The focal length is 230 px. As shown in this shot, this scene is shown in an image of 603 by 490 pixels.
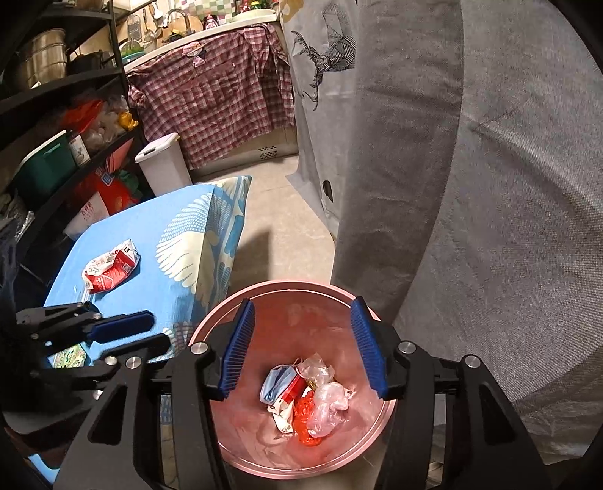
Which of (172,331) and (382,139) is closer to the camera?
(382,139)

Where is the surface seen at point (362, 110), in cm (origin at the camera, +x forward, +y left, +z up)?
(20.2, -6.1, 13.7)

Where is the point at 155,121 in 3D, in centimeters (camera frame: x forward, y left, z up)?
(90.9, 75.5, 64.4)

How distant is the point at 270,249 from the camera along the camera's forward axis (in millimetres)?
764

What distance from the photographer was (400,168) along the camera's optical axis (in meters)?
0.21

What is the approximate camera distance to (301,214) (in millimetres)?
875

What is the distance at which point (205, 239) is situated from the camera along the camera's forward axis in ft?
1.21

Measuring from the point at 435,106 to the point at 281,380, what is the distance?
481mm

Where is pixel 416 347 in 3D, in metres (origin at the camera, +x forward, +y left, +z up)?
(0.074, -0.044, -0.039)

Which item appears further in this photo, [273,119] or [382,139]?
[273,119]

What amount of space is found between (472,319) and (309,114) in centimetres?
49.2

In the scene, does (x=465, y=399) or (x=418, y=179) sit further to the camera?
(x=418, y=179)

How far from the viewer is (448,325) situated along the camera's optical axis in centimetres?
18.9

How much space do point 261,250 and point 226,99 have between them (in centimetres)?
78.8

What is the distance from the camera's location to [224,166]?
1.24 meters

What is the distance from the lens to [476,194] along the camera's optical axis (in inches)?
5.42

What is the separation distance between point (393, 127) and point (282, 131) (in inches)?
43.22

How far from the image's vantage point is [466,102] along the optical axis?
0.392 feet

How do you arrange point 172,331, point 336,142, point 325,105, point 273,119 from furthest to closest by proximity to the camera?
point 273,119, point 336,142, point 325,105, point 172,331

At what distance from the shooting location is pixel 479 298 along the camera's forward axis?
0.14 metres

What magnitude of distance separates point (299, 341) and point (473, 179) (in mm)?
362

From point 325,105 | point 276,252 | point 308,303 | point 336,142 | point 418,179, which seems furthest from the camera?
point 276,252
